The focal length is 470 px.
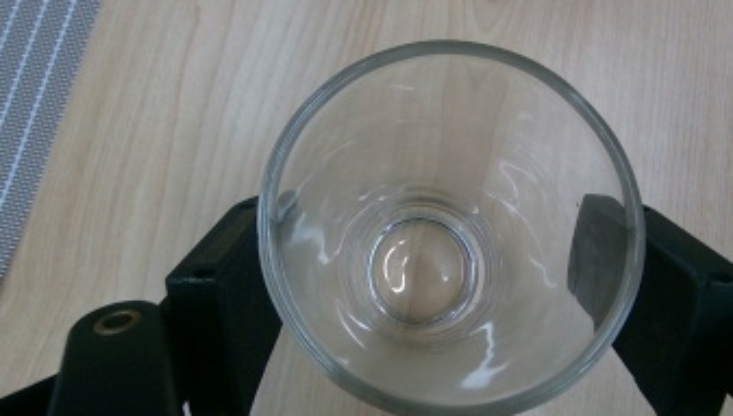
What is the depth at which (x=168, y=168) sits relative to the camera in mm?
206

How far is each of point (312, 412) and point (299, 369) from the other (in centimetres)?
1.7

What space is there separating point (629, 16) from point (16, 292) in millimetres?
286

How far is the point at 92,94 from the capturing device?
0.705 feet

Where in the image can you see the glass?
(451, 229)

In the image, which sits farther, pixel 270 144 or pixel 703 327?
pixel 270 144

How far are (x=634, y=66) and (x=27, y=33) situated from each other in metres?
0.272

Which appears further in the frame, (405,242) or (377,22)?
(377,22)

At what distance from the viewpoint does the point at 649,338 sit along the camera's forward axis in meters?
0.078

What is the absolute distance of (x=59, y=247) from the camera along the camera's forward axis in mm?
203

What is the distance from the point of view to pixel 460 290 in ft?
0.569

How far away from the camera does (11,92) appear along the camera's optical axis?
218 millimetres

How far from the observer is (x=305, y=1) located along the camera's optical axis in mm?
216

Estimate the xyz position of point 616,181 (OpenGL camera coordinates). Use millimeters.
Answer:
(42, 4, -77)

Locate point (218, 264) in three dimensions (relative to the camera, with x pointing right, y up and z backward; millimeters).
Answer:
(-23, -9, -76)

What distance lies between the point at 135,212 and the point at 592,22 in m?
0.214

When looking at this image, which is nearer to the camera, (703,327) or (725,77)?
(703,327)

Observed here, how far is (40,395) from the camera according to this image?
0.068 meters
